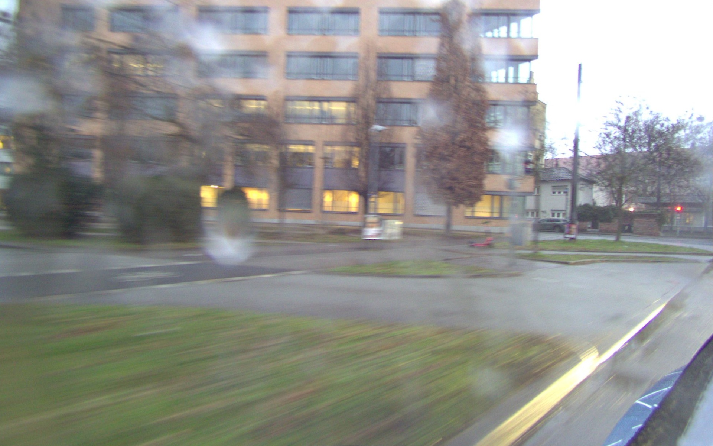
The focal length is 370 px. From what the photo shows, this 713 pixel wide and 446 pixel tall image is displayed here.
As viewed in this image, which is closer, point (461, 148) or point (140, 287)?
point (140, 287)

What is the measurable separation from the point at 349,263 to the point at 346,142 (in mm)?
10795

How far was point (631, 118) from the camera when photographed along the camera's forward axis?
19.6 m

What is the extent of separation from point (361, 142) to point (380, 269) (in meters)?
10.8

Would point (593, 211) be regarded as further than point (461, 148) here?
Yes

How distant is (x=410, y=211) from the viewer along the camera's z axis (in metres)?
29.8

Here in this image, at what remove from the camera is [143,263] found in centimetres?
827

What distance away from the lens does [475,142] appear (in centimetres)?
2045

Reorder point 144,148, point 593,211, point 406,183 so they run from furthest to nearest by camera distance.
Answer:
1. point 593,211
2. point 406,183
3. point 144,148

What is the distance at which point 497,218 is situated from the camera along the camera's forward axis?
2945cm

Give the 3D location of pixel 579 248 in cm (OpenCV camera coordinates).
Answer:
(1077, 136, 1740)

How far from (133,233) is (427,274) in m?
9.09

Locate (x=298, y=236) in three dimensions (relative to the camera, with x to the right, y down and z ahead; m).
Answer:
(-2.52, 0.79, 17.34)

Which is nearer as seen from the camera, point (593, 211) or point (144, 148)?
point (144, 148)

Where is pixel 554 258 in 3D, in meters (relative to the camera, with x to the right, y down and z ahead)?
(6.95, 1.31, 12.60)

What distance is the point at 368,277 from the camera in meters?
8.06

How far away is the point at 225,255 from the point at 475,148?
1524 cm

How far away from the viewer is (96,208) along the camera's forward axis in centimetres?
1245

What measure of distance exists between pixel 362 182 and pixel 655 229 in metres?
37.9

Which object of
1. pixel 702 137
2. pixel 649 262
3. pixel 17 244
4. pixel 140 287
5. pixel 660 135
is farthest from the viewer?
pixel 660 135

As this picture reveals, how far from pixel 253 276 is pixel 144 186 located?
575 cm

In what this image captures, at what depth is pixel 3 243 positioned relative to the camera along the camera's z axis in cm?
963

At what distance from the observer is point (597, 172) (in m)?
24.6
